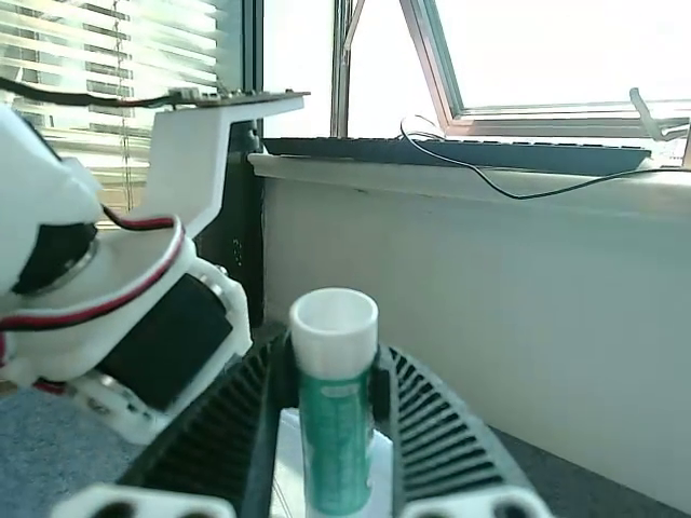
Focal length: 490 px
Between point (177,428) and the stick @ (336,433), the one more in the foreground is point (177,428).
The distance from the camera to point (349,147) comes out to 550 mm.
From where the picture was taken, point (598,97) is about 816 mm away.
In camera coordinates, point (519,195) has a depth of 405 mm.
The image puts point (34,110) at a depth of 575 mm.
